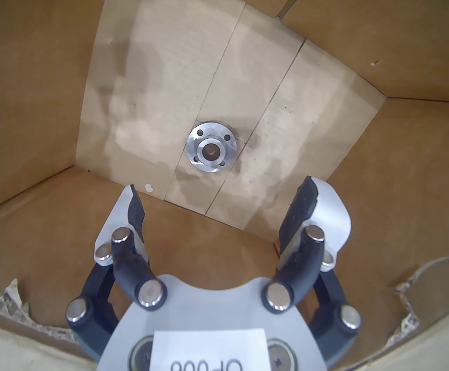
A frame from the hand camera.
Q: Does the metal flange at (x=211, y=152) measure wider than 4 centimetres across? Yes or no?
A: Yes
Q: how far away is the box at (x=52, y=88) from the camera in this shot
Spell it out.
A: Thirteen centimetres
